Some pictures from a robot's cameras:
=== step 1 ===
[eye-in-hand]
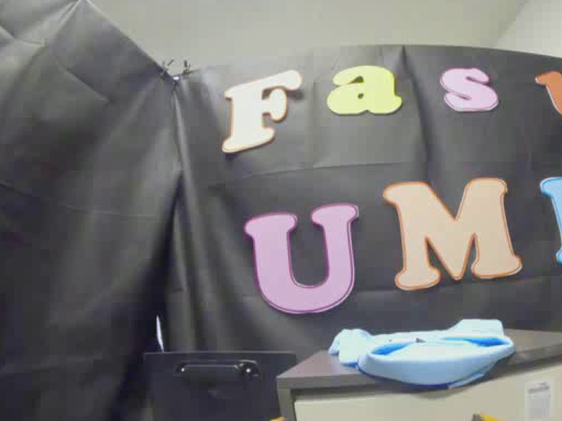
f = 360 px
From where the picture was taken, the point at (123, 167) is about 957 mm away.
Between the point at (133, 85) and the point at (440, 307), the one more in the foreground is the point at (440, 307).
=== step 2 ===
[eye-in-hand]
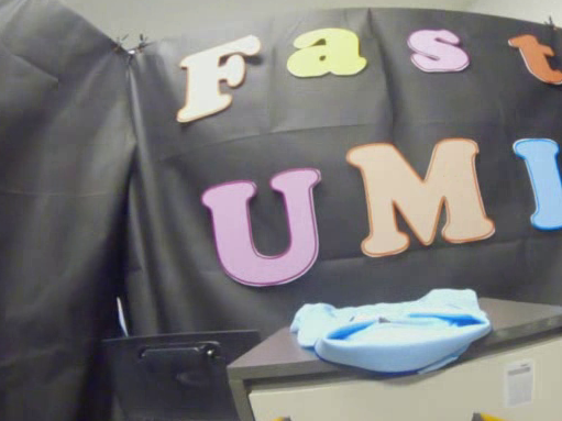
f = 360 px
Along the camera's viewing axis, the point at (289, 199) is 872 mm out.
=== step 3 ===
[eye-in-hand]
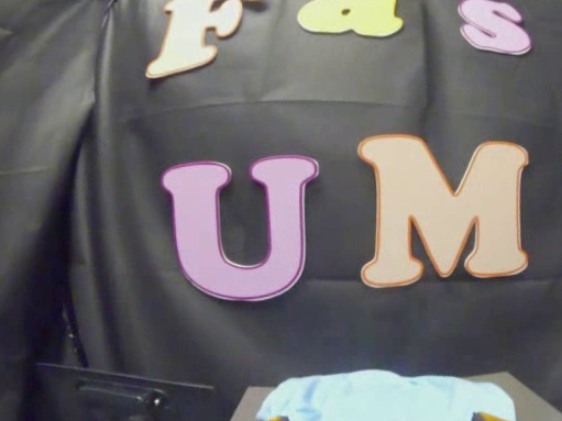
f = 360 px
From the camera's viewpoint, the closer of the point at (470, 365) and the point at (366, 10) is the point at (470, 365).
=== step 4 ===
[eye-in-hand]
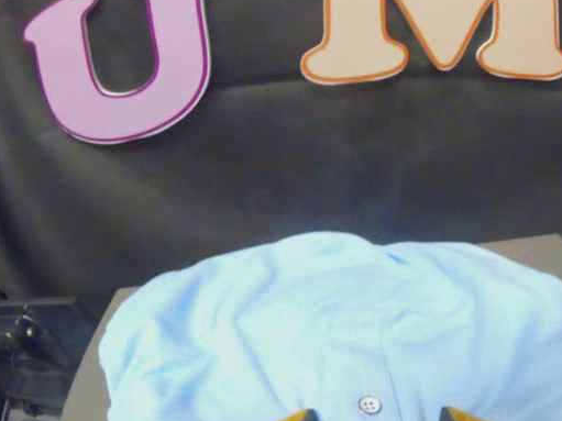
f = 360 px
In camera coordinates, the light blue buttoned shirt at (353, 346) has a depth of 147 mm.
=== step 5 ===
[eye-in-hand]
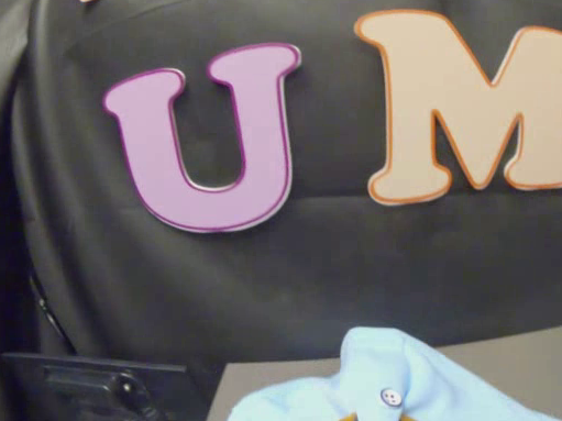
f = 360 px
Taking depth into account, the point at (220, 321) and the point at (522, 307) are 539 mm apart.
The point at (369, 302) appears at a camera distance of 544 mm.
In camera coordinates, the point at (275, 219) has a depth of 531 mm.
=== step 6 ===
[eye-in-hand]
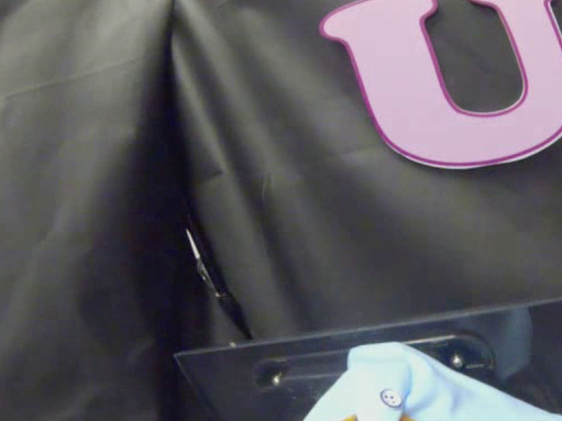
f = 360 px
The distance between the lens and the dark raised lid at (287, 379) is 260 mm.
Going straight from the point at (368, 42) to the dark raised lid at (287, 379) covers 449 mm.
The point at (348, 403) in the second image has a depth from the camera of 270 mm.
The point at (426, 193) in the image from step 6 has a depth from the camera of 441 mm.
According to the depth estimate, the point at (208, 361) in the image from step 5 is 659 mm from the camera.
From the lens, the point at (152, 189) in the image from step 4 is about 495 mm away.
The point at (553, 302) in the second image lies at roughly 674 mm from the camera.
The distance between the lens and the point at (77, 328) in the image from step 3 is 687 mm.
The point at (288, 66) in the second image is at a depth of 979 mm.
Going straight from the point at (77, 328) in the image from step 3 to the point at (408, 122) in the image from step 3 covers 846 mm.
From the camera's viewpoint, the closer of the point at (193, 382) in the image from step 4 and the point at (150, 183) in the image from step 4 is the point at (193, 382) in the image from step 4.
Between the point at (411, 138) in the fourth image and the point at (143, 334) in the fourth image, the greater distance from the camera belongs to the point at (411, 138) in the fourth image.
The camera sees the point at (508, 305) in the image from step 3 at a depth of 567 mm.
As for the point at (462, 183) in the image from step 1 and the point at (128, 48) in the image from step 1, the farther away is the point at (128, 48) in the image from step 1.
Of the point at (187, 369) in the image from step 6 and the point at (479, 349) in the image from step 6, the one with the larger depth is the point at (187, 369) in the image from step 6.
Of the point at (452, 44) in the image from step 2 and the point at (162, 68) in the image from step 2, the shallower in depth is the point at (452, 44) in the image from step 2.
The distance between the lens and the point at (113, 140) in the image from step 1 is 947 mm.
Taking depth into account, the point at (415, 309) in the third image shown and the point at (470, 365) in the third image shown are 185 mm apart.
